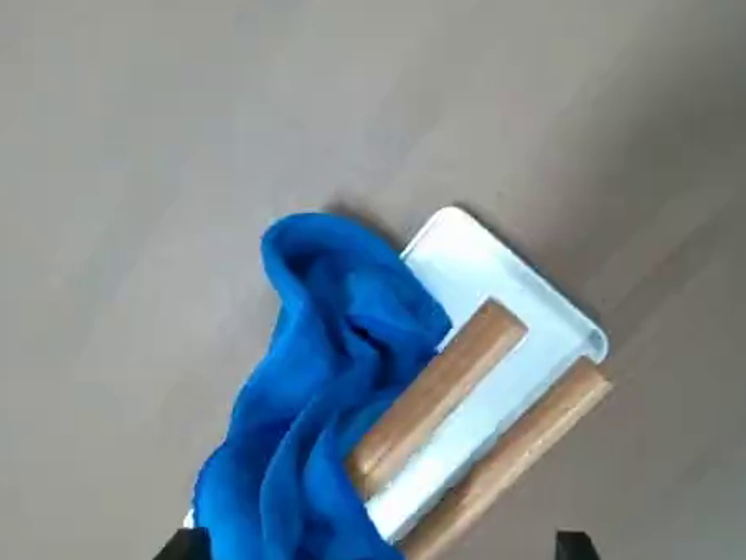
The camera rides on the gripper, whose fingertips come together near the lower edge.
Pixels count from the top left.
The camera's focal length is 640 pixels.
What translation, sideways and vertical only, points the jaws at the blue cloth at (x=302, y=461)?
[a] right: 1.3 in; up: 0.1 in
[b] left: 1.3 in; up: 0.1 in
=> [b] left: 1.3 in; up: 0.1 in
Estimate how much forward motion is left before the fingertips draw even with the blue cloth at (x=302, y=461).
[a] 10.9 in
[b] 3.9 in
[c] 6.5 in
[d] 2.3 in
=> [d] 2.3 in
